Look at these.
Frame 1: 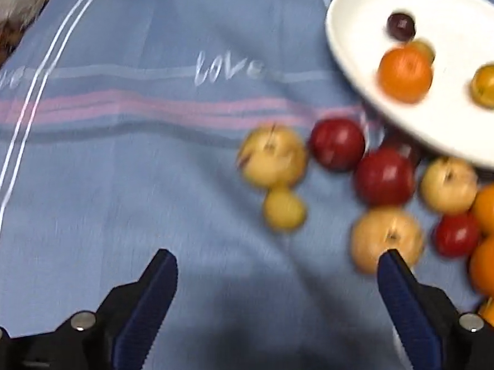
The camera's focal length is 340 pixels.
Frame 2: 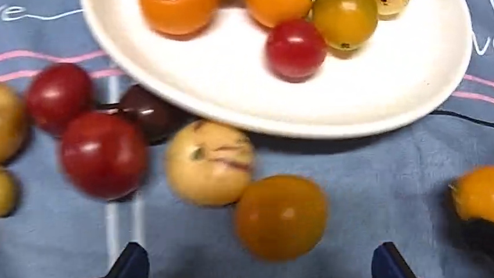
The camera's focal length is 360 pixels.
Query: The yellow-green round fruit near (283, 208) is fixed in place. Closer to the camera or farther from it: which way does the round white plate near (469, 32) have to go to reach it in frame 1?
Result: Closer.
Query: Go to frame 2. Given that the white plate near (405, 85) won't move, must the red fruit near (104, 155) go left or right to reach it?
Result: Right.
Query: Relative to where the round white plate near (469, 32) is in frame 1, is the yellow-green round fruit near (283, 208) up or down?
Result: Down.
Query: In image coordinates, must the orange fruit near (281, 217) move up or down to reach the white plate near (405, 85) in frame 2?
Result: Up.
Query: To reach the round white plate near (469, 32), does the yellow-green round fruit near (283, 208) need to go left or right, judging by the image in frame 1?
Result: Right.
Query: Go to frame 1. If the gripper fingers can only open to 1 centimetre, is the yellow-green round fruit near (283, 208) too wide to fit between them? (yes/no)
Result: Yes.
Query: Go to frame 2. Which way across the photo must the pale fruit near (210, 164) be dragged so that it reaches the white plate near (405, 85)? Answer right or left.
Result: Right.
